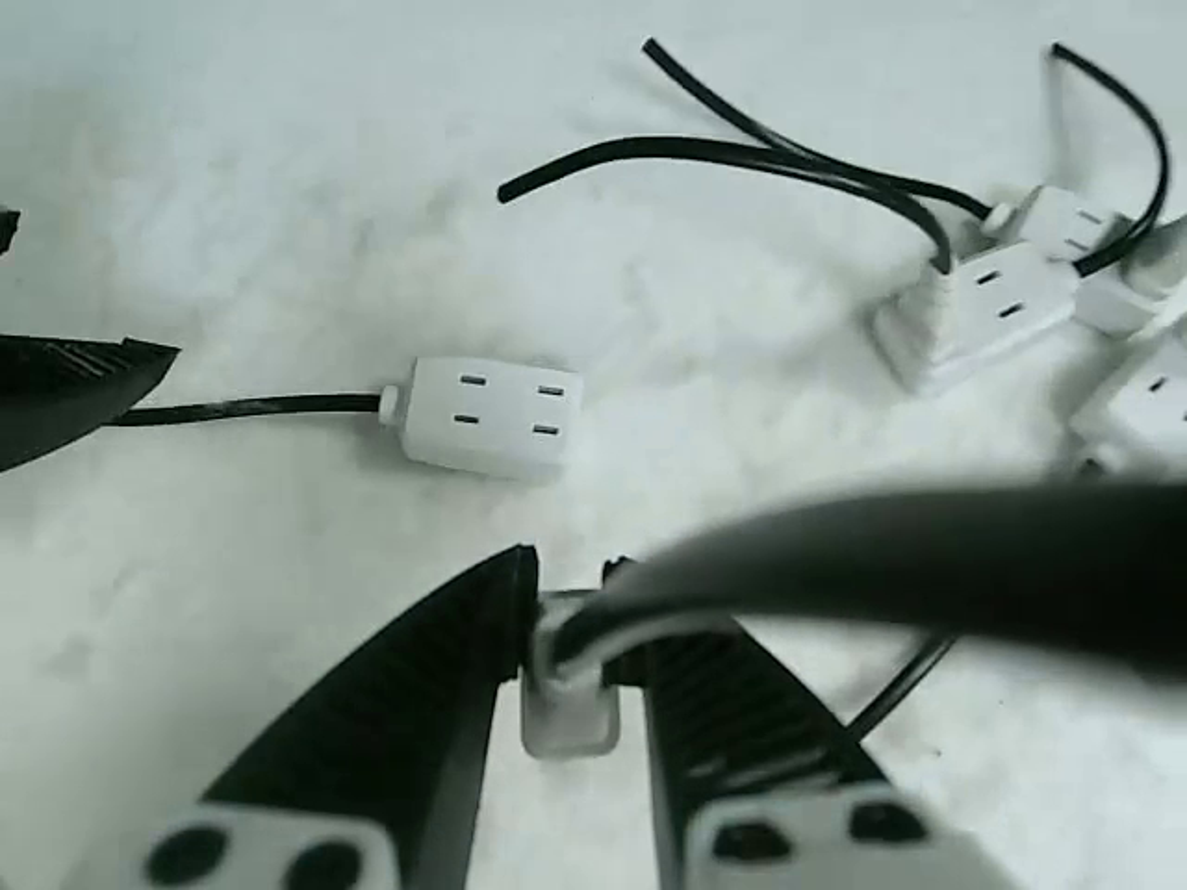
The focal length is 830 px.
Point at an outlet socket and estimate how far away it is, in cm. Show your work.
Pixel: (479, 414)
Opposite edges: (391, 401), (573, 430)
Span in the image = √((573 - 391)² + (430 - 401)²) = 184 px
Actual span ≈ 5.6 cm
Depth = focal length × actual span / span in the image = 830 × 5.6 / 184 = 25.3 cm
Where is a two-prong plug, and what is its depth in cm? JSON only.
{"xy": [562, 722], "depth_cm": 12.9}
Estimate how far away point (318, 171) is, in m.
0.279
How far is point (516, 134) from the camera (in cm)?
28.7
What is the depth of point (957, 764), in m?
0.222
